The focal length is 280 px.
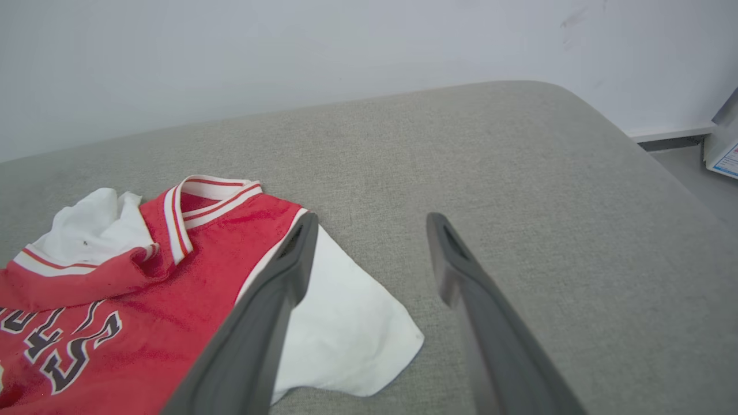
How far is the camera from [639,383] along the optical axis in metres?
0.151

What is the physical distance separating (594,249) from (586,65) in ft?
1.773

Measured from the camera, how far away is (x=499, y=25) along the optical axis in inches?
19.35

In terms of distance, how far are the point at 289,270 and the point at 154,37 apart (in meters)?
0.595

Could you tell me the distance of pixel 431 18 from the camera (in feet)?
1.565

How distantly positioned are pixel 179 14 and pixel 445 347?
598 mm

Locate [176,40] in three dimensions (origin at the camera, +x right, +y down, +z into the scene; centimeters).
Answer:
(-32.8, -28.2, 46.9)

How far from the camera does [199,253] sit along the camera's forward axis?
0.760 ft

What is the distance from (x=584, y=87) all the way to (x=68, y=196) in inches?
35.04

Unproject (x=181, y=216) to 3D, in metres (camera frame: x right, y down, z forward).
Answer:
(-0.157, 0.010, 0.236)

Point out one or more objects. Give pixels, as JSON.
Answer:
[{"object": "floor", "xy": [692, 173]}, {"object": "white box", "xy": [723, 146]}]

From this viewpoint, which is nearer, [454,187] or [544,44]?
[454,187]

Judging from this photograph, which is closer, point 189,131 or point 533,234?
point 533,234

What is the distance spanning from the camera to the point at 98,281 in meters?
0.199

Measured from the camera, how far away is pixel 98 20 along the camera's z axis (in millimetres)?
437

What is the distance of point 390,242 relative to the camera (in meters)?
0.226

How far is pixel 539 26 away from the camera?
1.631ft

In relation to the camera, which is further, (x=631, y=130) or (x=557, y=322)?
(x=631, y=130)
